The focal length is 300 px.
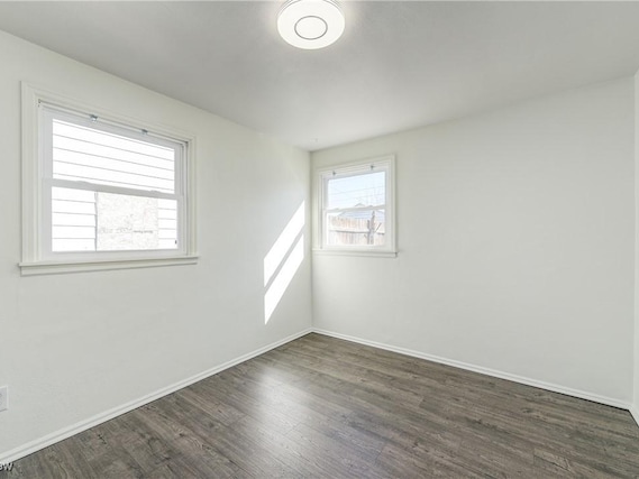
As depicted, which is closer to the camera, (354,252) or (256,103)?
(256,103)

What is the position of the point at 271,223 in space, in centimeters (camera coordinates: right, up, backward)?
(-56, 18, -345)

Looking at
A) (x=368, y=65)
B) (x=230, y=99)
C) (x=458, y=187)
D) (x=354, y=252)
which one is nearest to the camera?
(x=368, y=65)

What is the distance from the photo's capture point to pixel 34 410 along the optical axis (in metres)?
1.76

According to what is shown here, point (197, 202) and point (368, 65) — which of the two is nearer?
point (368, 65)

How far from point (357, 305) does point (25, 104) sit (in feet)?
11.0

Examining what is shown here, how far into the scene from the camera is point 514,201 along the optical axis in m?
2.71

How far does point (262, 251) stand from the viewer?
131 inches

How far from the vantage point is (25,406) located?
68.1 inches

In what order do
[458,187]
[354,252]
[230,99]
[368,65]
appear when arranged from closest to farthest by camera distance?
[368,65] → [230,99] → [458,187] → [354,252]

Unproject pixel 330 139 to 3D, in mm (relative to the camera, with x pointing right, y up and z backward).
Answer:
(129, 1191, -3576)

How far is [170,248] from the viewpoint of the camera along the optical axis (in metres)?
2.55

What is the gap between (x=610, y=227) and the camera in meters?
2.32

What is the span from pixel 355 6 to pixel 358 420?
2530 mm

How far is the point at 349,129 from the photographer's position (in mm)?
3249

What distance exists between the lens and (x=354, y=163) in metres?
3.68

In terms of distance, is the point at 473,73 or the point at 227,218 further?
the point at 227,218

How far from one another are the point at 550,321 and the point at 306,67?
279 cm

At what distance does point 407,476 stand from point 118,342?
2.07 m

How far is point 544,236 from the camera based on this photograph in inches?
101

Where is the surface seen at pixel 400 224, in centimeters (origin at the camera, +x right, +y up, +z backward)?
(89, 16, -335)

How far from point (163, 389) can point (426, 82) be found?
3187 mm

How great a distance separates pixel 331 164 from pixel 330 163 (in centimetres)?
3
